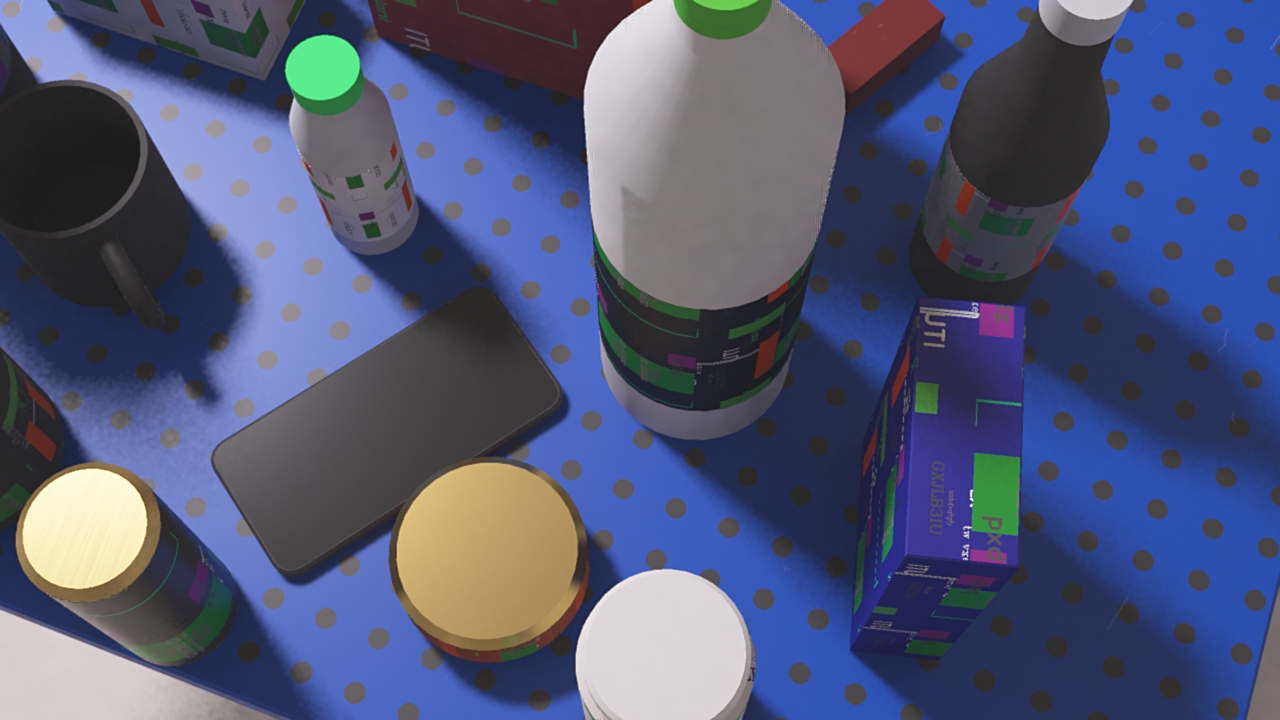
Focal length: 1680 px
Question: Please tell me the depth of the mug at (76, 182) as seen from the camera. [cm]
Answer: approximately 80.9 cm

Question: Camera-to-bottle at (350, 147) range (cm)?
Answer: approximately 70.6 cm

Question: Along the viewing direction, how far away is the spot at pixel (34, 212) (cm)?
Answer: approximately 80.1 cm

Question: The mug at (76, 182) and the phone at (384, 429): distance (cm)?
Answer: approximately 20.2 cm

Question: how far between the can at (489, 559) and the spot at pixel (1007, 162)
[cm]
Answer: approximately 26.9 cm

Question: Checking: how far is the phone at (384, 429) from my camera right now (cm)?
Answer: approximately 75.9 cm

